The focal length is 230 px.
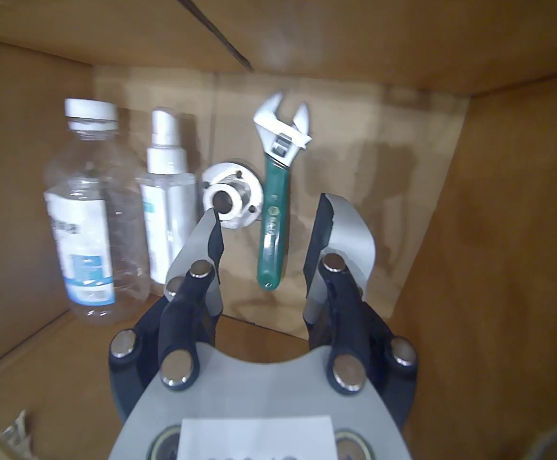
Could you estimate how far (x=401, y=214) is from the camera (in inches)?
6.61

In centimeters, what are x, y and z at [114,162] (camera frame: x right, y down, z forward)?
(-11.3, -4.5, 14.5)

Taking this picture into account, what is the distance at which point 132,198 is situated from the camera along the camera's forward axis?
0.508 feet

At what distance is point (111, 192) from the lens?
14.1 centimetres

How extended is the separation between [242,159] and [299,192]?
0.171 ft

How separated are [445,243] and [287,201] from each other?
0.356 feet

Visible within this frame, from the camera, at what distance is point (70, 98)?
0.520ft

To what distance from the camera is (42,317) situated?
7.07 inches

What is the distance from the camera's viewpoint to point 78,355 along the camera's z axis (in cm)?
16.9

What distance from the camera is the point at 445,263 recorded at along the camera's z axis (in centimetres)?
14.0

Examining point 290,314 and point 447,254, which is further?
point 290,314

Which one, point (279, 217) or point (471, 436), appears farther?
point (279, 217)

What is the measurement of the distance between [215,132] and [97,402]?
0.685ft

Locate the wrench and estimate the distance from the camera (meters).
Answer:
(277, 180), 0.165 meters

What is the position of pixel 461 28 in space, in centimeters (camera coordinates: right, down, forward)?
(5.8, -6.3, 6.2)

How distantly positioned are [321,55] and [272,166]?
75 millimetres

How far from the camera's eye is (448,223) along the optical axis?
14.4 cm

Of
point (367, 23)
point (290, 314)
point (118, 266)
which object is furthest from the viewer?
point (290, 314)
